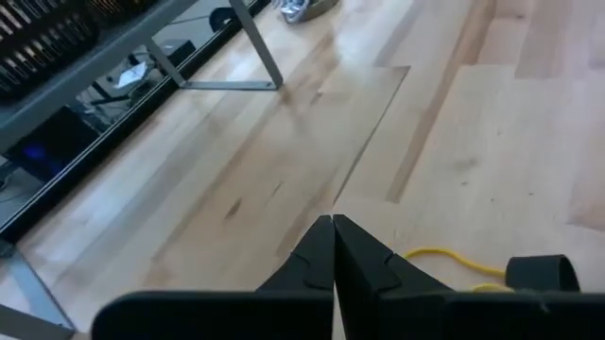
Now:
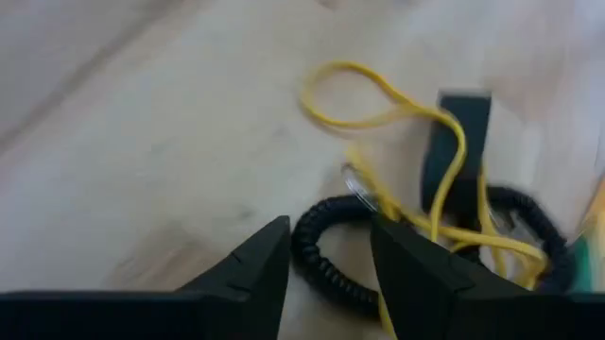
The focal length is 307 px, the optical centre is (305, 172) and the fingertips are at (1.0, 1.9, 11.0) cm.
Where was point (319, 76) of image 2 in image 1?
[412, 255]
